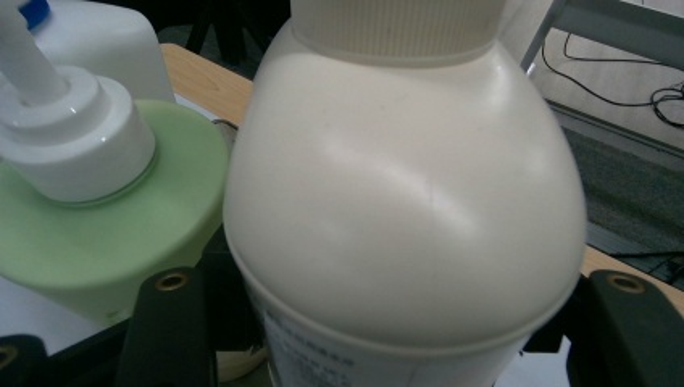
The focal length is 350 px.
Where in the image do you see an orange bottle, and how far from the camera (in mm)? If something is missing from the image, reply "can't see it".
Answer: can't see it
Depth of point (47, 249) from the viewer?
Answer: ~98 mm.
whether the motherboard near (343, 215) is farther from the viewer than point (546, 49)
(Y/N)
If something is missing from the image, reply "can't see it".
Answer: can't see it
